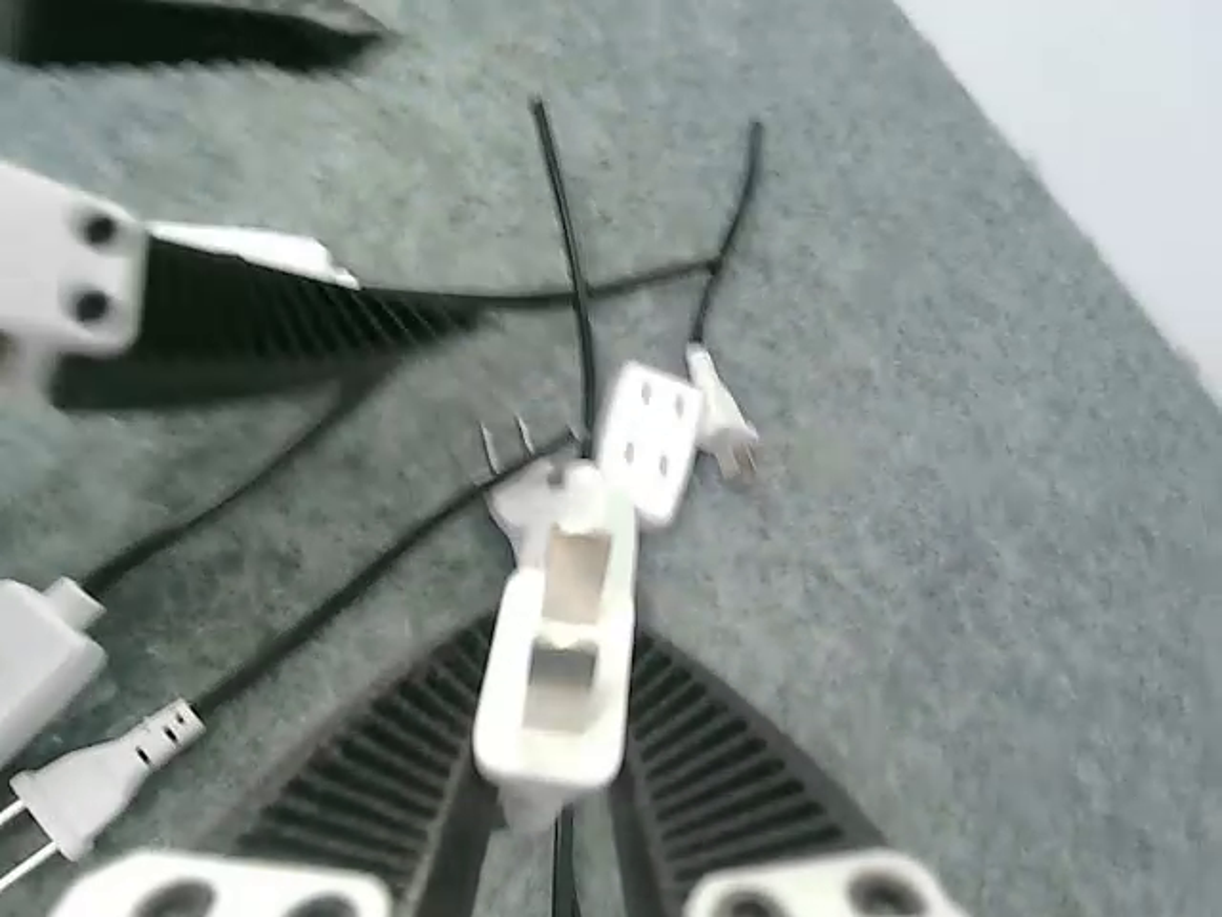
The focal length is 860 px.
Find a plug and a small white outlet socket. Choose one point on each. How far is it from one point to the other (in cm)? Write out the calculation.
Plug: pixel (728, 438), depth ≈ 29.6 cm
Small white outlet socket: pixel (652, 415), depth ≈ 28.3 cm
Gap across the image ≈ 2.8 cm
Depth gap = 29.6 - 28.3 = 1.3 cm
Distance = √(gap across the image² + depth gap²) = √(2.8² + 1.3²) = 3.1 cm
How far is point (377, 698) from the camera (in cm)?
10.1
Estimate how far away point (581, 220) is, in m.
0.320
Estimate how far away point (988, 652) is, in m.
0.310
